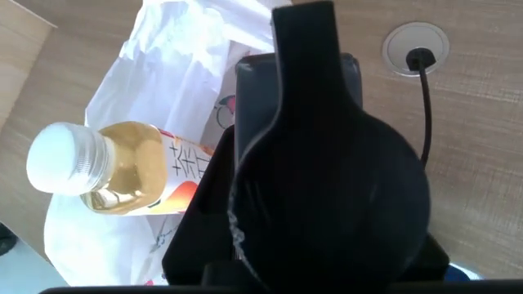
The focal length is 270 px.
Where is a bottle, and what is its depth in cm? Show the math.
Location: (131, 167)
Opposite edges: (119, 123), (119, 214)
Apparent size = 214 - 123 = 91 px
Real size ≈ 6.4 cm
Distance from the camera = focal length · real size / apparent size = 270 · 6.4 / 91 = 19.0 cm
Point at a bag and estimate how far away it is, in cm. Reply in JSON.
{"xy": [167, 86], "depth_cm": 30.6}
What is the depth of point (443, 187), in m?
0.223
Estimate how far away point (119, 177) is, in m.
0.176
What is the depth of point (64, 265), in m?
0.254
